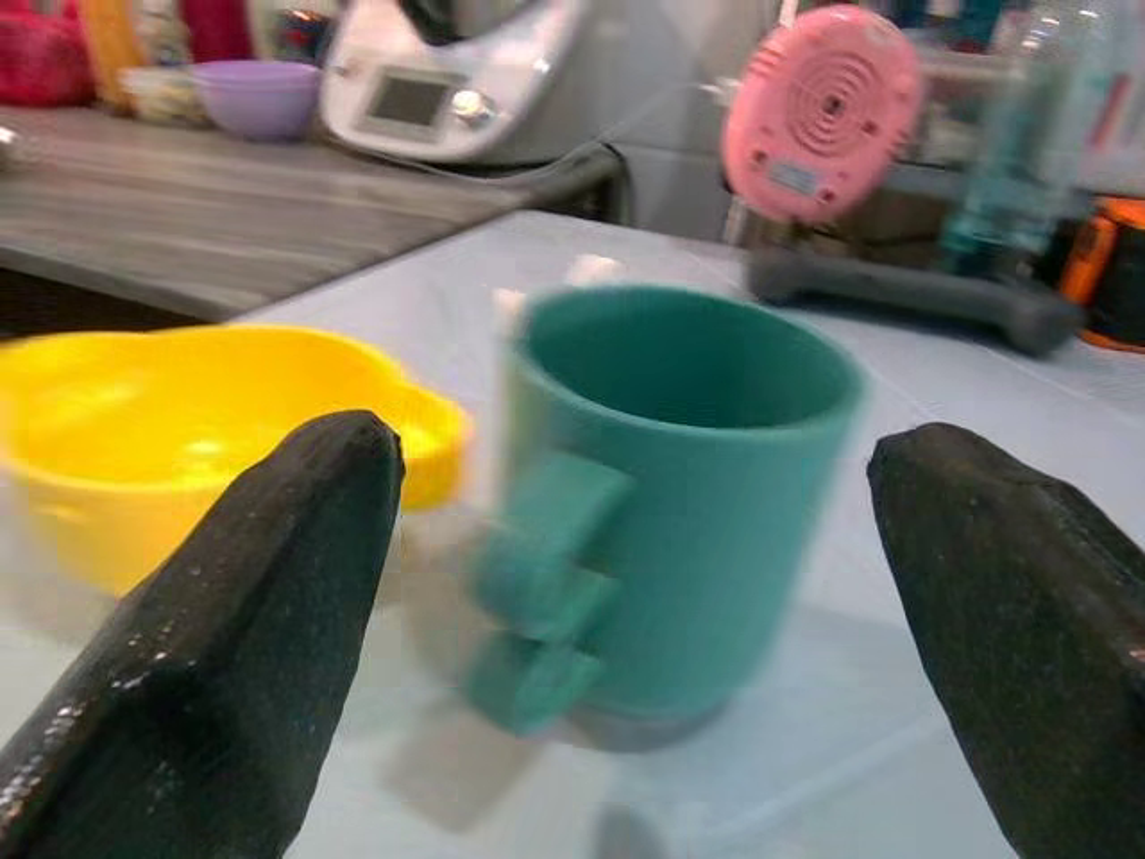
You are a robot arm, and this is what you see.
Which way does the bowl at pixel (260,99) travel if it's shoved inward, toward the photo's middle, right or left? Right
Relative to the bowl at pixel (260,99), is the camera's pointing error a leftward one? No
